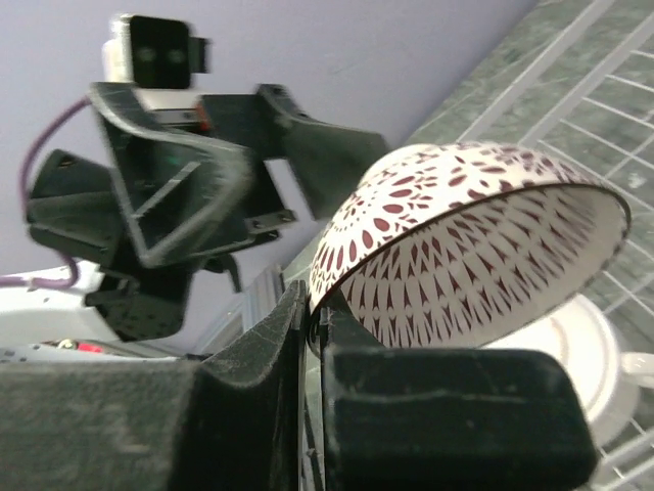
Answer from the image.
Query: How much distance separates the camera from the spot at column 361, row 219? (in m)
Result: Approx. 0.115 meters
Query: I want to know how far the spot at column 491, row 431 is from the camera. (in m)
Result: Approx. 0.030 meters
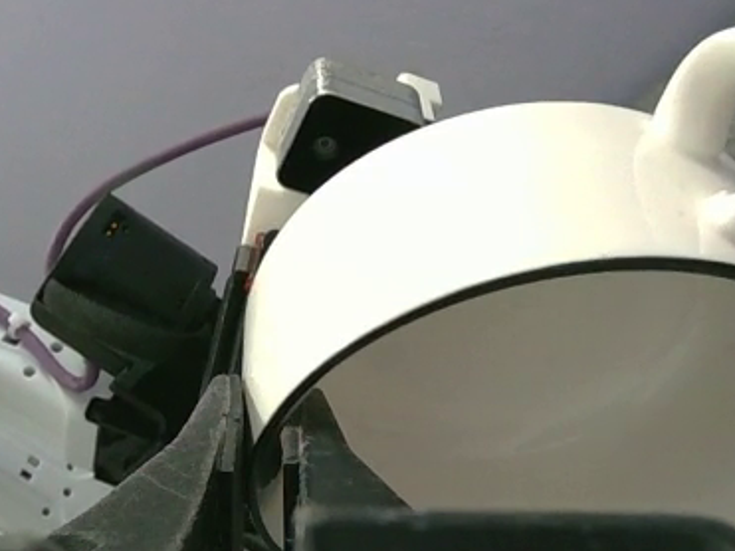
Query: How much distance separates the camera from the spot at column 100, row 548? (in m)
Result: Approx. 0.067 meters
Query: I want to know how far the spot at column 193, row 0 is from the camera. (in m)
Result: Approx. 0.667 meters
